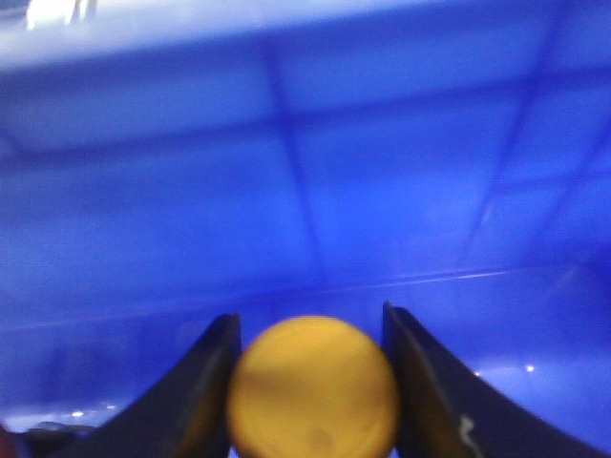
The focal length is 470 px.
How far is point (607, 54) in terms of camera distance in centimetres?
12.2

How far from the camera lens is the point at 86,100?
0.12 m

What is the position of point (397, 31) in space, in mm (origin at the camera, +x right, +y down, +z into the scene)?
(22, -44, 110)

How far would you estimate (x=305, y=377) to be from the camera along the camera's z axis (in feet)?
0.31

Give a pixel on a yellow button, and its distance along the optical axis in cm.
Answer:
(313, 386), 9.5 cm

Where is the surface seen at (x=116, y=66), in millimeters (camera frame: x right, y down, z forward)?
(-44, -36, 112)

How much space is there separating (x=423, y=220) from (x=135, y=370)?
0.498 ft

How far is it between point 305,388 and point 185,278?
0.425 feet

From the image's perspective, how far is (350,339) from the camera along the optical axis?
0.335 feet

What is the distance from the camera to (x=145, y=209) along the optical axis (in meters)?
0.16

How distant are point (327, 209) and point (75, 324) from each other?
152mm

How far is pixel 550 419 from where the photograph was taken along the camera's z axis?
198 millimetres

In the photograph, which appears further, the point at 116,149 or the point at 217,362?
the point at 116,149

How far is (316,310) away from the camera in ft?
0.75

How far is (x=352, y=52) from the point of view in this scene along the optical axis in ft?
0.38

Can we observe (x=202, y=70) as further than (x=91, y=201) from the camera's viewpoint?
No

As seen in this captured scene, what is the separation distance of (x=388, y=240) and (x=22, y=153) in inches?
5.29

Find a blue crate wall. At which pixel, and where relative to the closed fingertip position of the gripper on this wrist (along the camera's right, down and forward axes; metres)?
[287, 192], offset (-0.008, -0.041, 0.045)
